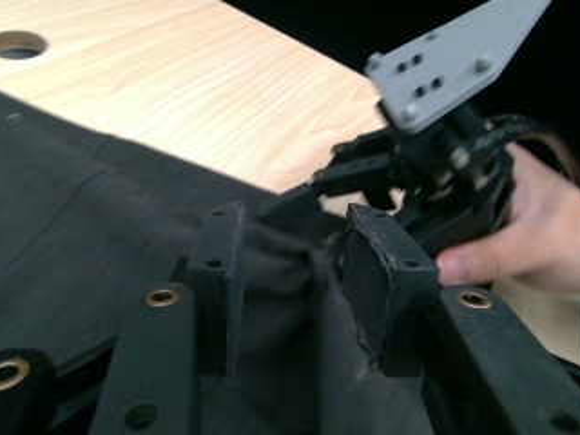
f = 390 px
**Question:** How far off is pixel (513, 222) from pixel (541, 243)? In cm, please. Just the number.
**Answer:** 1.7

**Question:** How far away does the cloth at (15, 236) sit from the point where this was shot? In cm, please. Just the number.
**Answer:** 22.2

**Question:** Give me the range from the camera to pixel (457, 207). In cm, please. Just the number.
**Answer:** 19.9

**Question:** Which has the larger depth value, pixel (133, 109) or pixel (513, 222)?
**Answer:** pixel (133, 109)

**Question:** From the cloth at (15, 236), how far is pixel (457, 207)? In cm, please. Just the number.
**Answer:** 24.7

